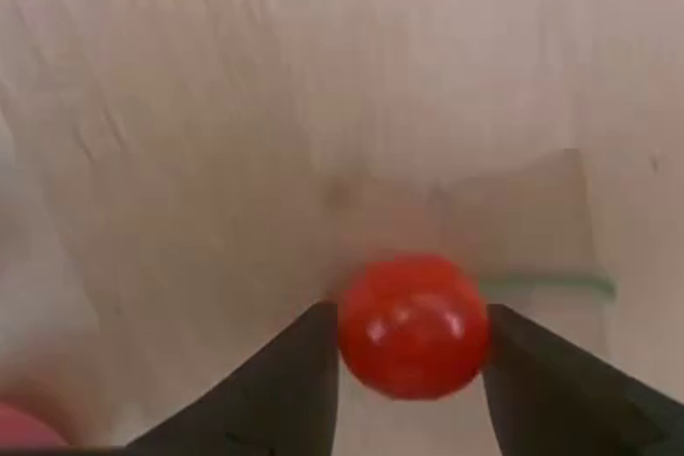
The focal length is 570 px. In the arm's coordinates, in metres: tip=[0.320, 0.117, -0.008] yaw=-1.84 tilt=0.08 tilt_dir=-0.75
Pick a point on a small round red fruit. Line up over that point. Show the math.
Small round red fruit: pixel (414, 327)
Where the gripper would land: (420, 336)
Error right in the image ≈ -0.002 m
Error up in the image ≈ 0.009 m
Image right, in the arm's axes = (cos(yaw), sin(yaw)) = (cos(-1.84), sin(-1.84)) = (-0.266, -0.964)
Image up, in the arm's axes = (-sin(yaw), cos(yaw)) = (0.964, -0.266)
Move = error right × image right + error up × image up = -0.002 × (-0.266, -0.964) + 0.009 × (0.964, -0.266) = (0.009, 0.000) m
Goal = tip + move = (0.320, 0.117) + (0.009, 0.000) = (0.329, 0.117) m
Length of the move = √(0.009² + 0.000²) = 0.009 m
Lined up to begin with (within 0.02 m)? 0.009 < 0.02, so yes
